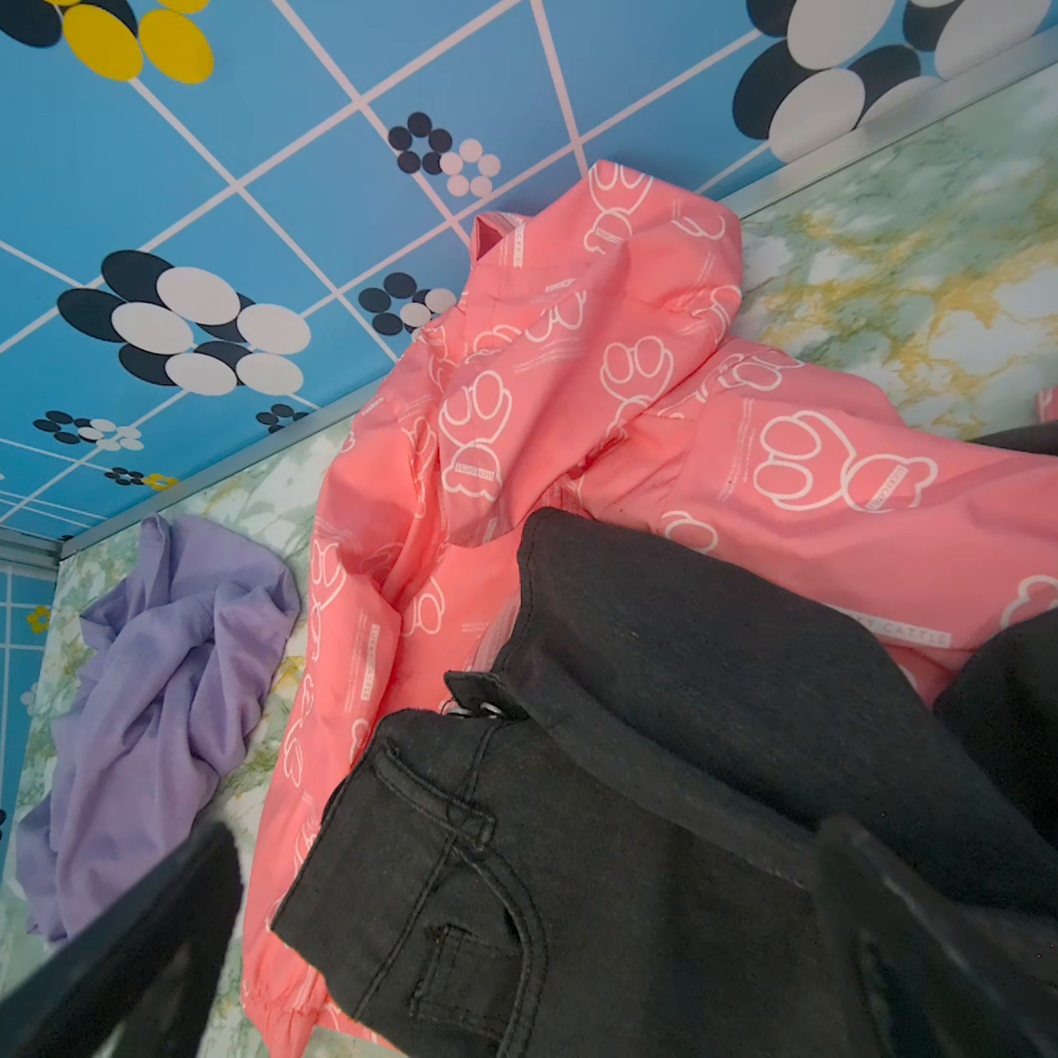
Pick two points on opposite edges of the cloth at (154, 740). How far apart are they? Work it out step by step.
True span ≈ 13.8 cm
Edges: (71, 709), (232, 770)
Span in pixels = √((232 − 71)² + (770 − 709)²) = 172 px
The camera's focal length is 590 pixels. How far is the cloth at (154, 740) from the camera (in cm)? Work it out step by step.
Depth = focal length × true span / span in pixels = 590 × 13.8 / 172 = 47.3 cm
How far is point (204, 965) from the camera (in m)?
0.082
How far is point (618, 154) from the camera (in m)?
0.379
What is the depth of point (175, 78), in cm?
31.4
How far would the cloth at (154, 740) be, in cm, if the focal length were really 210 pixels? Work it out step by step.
Depth = focal length × true span / span in pixels = 210 × 13.8 / 172 = 16.8 cm
